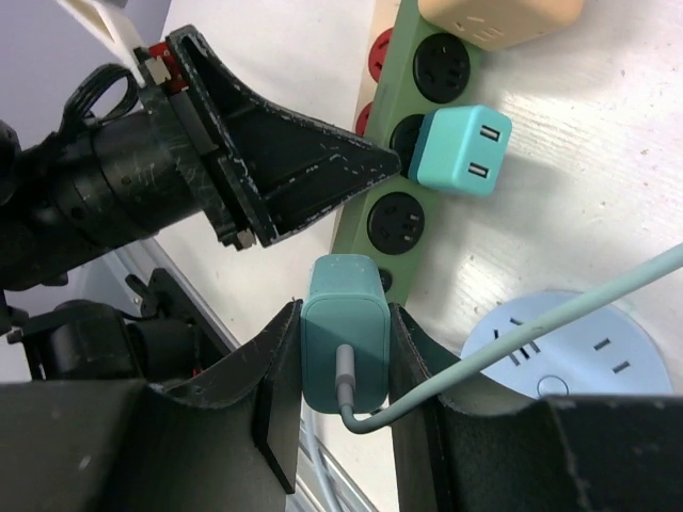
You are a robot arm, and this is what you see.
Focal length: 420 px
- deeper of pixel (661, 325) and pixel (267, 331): pixel (661, 325)
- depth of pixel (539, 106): 24cm
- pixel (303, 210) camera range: 22cm
